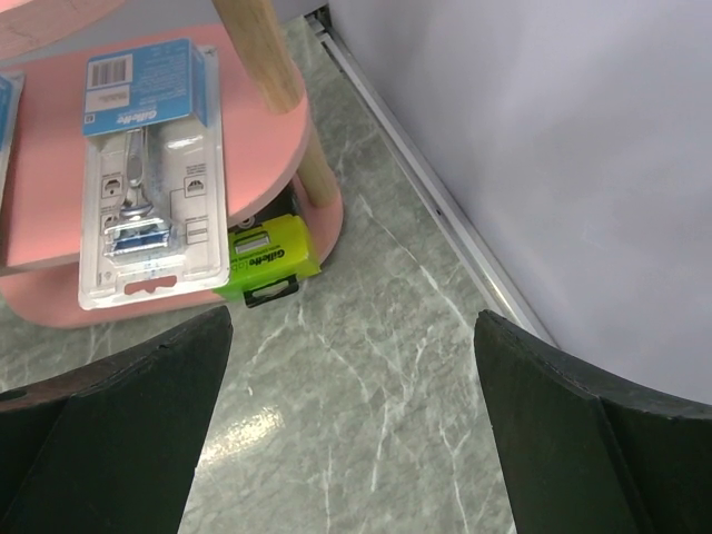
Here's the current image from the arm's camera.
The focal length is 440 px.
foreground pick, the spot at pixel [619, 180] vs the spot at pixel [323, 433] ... The spot at pixel [619, 180].
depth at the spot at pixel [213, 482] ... 42.8 centimeters.
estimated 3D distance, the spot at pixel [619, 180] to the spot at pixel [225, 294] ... 33.6 centimeters.
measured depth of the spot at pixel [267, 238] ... 41.0 centimeters.
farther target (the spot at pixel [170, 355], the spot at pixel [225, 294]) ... The spot at pixel [225, 294].
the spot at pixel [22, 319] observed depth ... 49.9 centimeters.
